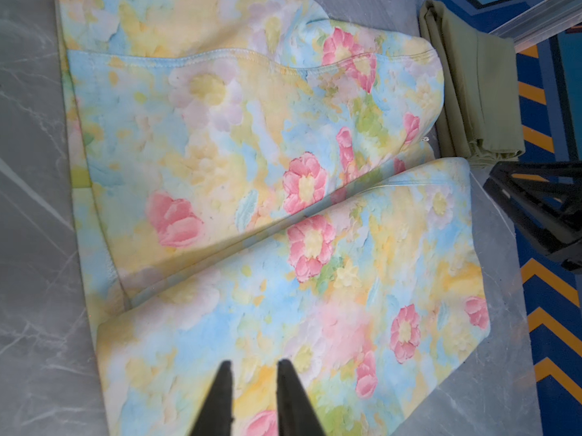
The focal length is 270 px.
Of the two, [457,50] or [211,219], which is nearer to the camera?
[211,219]

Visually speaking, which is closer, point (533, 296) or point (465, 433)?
point (465, 433)

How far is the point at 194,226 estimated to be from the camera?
16.7 cm

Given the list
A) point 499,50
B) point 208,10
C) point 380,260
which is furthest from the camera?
point 499,50

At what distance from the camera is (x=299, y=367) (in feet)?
0.675

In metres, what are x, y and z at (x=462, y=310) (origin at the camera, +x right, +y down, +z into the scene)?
(0.183, 0.095, 0.321)

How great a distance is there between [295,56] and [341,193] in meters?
0.122

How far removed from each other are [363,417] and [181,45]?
307mm

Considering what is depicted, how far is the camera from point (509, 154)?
46.8 centimetres

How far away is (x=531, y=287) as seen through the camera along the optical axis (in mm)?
563

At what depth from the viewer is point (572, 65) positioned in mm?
526

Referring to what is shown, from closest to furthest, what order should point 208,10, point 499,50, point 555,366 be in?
point 208,10
point 499,50
point 555,366

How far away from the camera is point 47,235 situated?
127mm

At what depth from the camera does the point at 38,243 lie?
12.4 cm

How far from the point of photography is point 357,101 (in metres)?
0.261

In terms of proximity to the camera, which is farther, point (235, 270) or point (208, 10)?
point (208, 10)

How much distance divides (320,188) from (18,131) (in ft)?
0.635

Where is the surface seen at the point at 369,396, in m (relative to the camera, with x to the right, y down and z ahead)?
(0.068, 0.149, 0.250)

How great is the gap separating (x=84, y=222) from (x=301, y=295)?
5.73 inches

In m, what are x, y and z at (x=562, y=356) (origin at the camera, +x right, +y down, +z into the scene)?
(0.466, 0.225, 0.534)

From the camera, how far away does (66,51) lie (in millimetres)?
139

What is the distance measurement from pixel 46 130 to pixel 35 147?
11 millimetres

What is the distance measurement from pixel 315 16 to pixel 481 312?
339 mm
